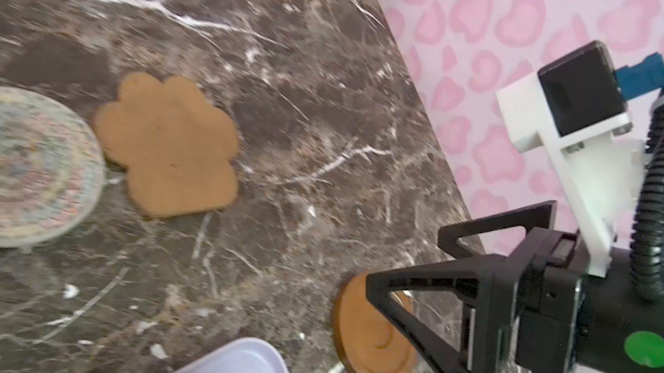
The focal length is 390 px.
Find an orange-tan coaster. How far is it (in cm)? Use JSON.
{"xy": [164, 134], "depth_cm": 32.4}
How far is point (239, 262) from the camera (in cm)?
33.7
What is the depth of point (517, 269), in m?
0.158
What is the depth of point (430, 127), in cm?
60.8
